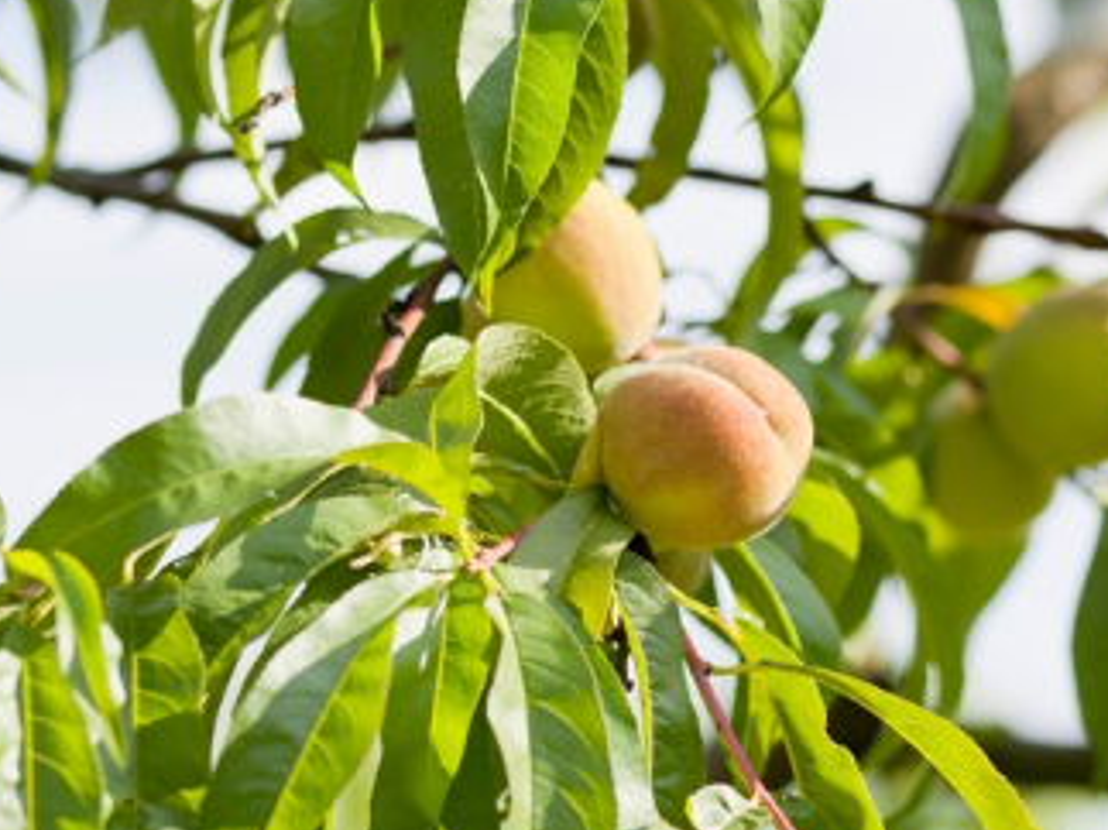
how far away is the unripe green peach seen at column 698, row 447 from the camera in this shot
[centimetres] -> 71.1
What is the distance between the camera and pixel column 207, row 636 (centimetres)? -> 63.8
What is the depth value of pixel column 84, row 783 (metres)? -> 0.602
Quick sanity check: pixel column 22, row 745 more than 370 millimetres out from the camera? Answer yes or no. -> yes
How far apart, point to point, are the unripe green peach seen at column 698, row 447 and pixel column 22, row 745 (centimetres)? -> 17.3
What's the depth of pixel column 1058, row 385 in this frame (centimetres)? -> 101.0
